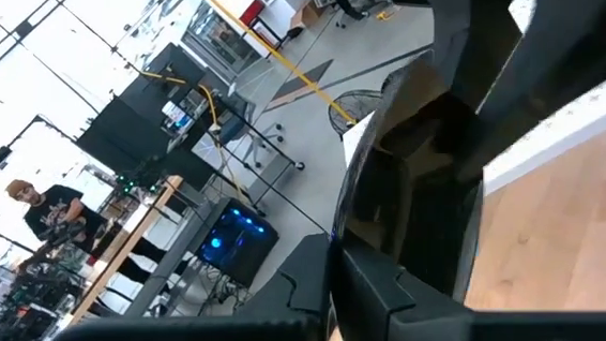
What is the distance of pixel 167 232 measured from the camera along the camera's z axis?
2847mm

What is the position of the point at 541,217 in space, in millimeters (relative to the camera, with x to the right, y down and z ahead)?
(261, 51, 384)

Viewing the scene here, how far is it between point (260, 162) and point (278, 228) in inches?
47.77

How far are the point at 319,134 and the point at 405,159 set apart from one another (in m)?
3.212

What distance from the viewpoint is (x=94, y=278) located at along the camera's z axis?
7.721 feet

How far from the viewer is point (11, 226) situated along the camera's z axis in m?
2.549

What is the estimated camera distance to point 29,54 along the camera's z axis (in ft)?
9.263

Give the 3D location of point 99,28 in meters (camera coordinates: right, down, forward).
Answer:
(-1.927, -1.340, 3.223)

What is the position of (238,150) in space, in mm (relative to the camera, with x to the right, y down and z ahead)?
(-721, -218, 3845)

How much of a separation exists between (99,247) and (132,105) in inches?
42.56

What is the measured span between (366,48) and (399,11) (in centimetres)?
52.2

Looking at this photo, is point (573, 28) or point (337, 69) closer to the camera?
point (573, 28)

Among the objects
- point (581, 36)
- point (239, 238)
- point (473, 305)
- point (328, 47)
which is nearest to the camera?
point (581, 36)

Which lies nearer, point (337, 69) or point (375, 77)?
point (375, 77)

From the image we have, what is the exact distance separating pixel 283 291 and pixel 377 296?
0.018m

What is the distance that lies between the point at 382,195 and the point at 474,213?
46 millimetres

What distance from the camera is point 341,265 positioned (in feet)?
0.290

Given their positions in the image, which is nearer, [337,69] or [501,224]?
[501,224]

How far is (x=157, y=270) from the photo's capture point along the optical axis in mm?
2527

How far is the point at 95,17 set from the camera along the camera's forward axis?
10.594ft

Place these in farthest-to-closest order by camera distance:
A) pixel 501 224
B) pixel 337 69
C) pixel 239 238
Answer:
pixel 337 69 > pixel 239 238 > pixel 501 224

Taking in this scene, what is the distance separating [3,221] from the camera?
2.526 metres

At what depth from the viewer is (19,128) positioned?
267.5 cm
